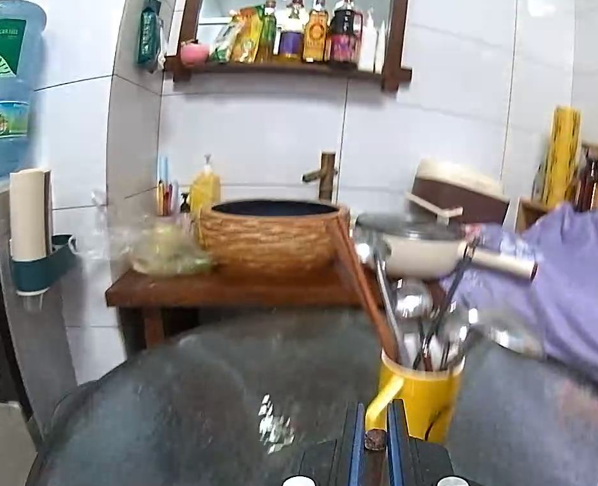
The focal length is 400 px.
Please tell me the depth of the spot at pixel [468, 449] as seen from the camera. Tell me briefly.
The spot at pixel [468, 449] has a depth from the camera of 0.352 meters.
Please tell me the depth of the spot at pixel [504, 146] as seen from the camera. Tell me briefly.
The spot at pixel [504, 146] has a depth from the camera of 1.267 meters.
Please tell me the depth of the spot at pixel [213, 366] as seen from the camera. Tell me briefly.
The spot at pixel [213, 366] has a depth from the camera of 0.531 meters.
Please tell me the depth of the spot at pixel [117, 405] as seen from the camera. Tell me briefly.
The spot at pixel [117, 405] has a depth from the camera of 0.426 meters.
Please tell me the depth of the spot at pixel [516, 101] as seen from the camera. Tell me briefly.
The spot at pixel [516, 101] has a depth from the camera of 1.229 meters.
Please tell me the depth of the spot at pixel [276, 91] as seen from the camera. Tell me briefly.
The spot at pixel [276, 91] has a depth from the camera of 1.193 meters.
